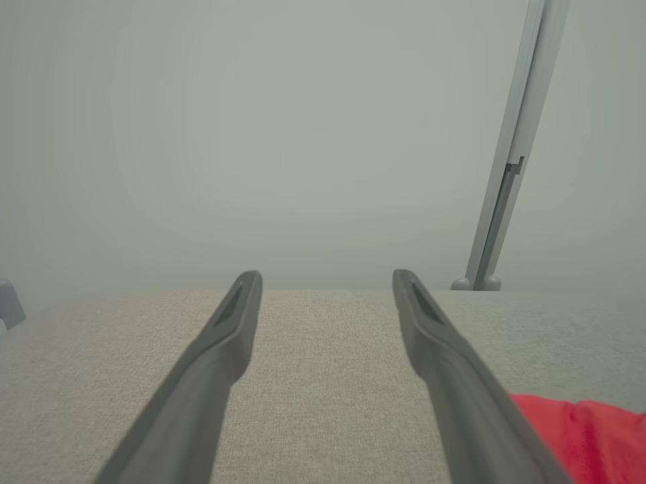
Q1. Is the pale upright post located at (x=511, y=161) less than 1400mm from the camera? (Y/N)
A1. Y.

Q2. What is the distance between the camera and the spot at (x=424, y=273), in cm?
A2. 70.0cm.

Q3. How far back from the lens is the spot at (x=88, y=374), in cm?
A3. 26.2cm.

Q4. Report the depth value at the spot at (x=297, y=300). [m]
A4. 0.379m.

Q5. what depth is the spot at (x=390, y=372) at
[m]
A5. 0.264m.

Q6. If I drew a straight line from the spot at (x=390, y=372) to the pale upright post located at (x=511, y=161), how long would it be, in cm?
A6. 55.9cm.

